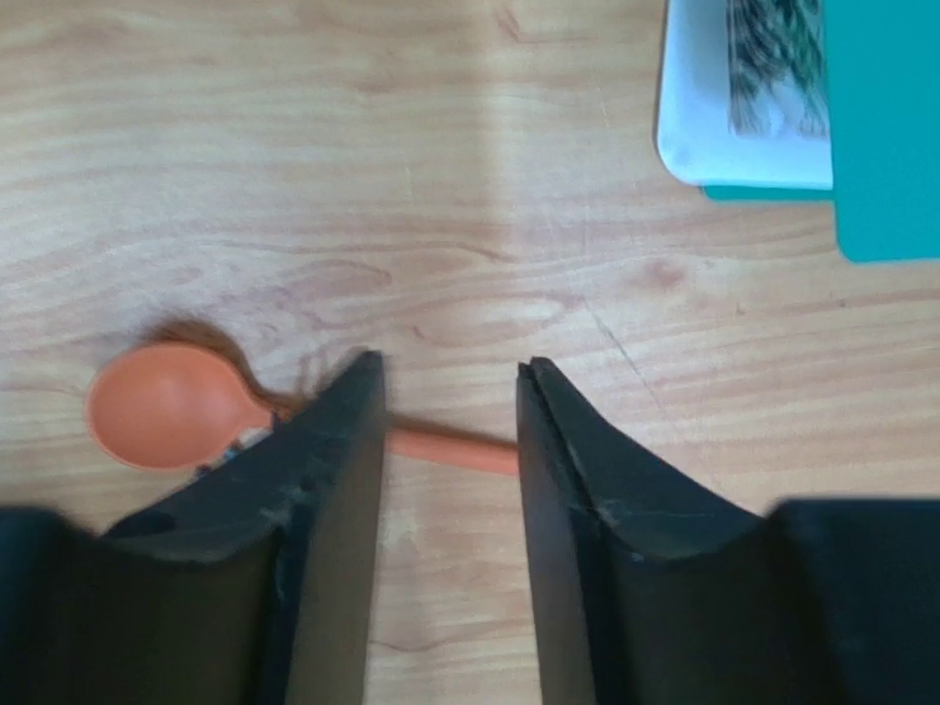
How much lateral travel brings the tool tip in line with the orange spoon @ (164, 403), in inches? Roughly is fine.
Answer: left 3
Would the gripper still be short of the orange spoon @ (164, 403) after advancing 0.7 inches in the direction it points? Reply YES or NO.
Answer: YES
